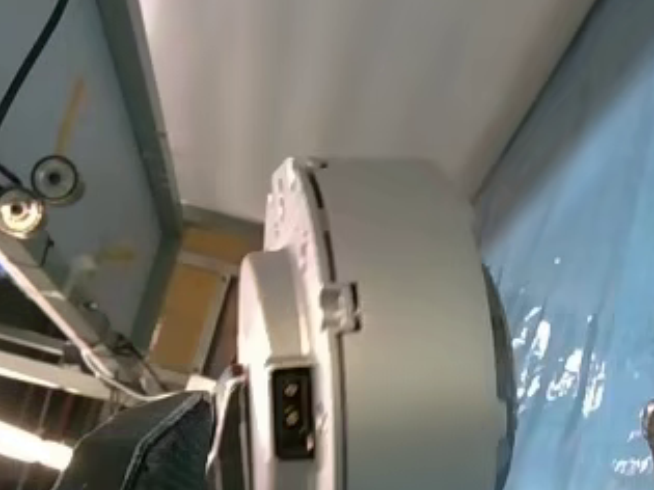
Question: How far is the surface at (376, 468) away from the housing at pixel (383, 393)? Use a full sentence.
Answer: The distance separating the surface at (376, 468) and the housing at pixel (383, 393) is roughly 0.4 inches.

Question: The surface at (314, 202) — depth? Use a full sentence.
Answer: From the viewpoint of this photo, the surface at (314, 202) is 4.8 inches away.

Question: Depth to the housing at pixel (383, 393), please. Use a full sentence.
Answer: The picture puts the housing at pixel (383, 393) at a depth of 4.3 inches.

